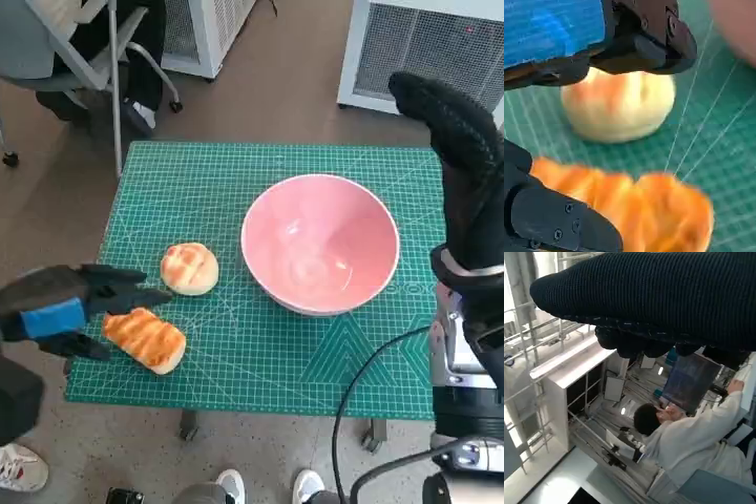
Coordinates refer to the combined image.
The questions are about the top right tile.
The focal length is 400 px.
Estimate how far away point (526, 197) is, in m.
0.099
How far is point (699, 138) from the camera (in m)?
0.287
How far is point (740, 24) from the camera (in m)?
0.279
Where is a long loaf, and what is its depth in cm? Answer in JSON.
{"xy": [630, 228], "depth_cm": 19.1}
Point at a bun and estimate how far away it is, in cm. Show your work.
Position in the image: (618, 104)
Edges: (561, 101), (670, 112)
Size in pixels = √((670 - 561)² + (112 - 101)²) = 110 px
Physical size ≈ 7.5 cm
Distance = focal length · physical size / size in pixels = 400 · 7.5 / 110 = 27.3 cm
